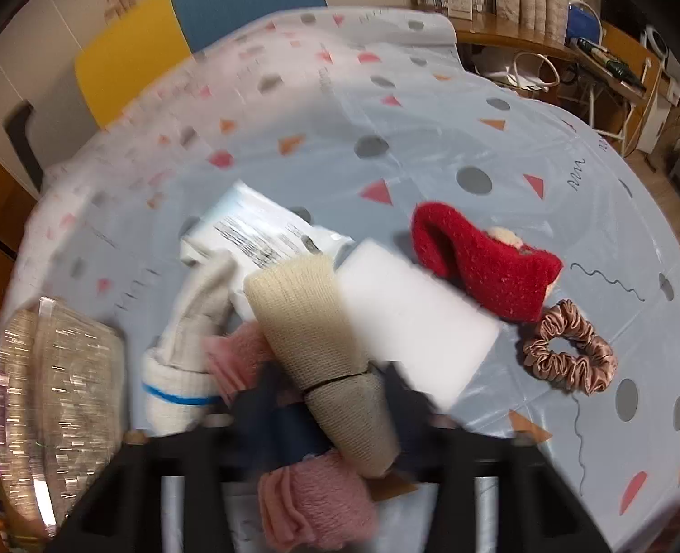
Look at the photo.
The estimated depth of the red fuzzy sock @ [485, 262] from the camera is 131mm.
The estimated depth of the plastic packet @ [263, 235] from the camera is 177mm.
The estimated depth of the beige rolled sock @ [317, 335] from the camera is 117mm.
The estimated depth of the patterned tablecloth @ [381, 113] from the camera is 248mm.
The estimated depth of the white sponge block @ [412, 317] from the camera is 143mm.
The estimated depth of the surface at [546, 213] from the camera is 178mm.
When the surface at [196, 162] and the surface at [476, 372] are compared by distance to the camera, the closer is the surface at [476, 372].
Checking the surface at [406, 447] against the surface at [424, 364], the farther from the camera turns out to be the surface at [424, 364].
